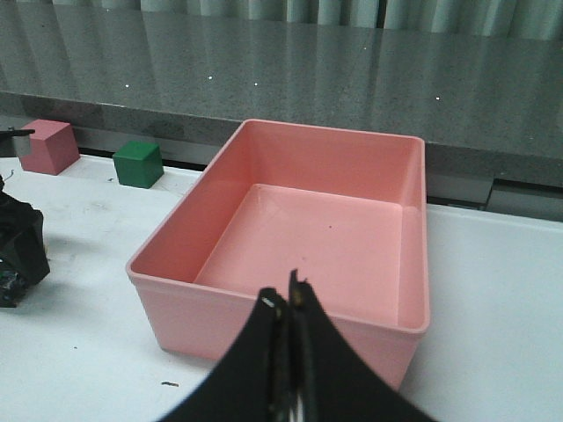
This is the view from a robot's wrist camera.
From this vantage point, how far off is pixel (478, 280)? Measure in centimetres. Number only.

48.6

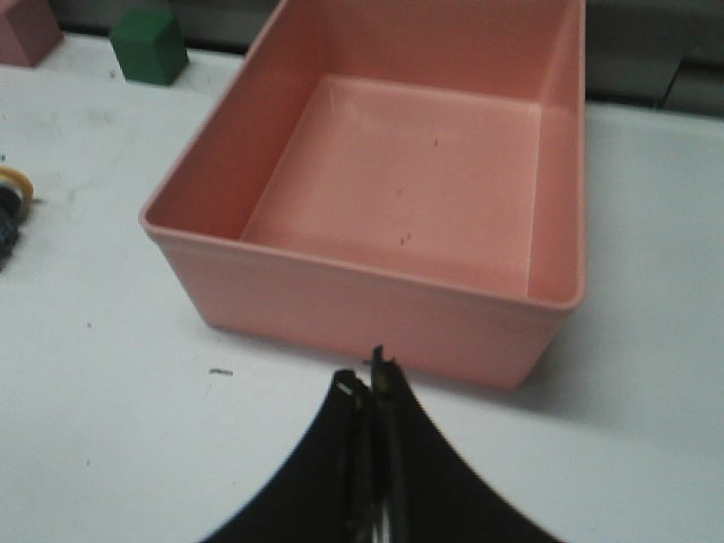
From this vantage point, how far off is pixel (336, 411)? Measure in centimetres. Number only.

9.3

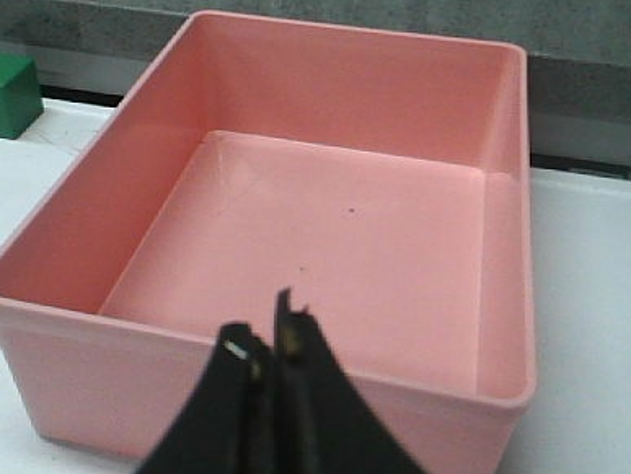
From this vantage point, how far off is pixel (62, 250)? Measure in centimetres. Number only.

42.0

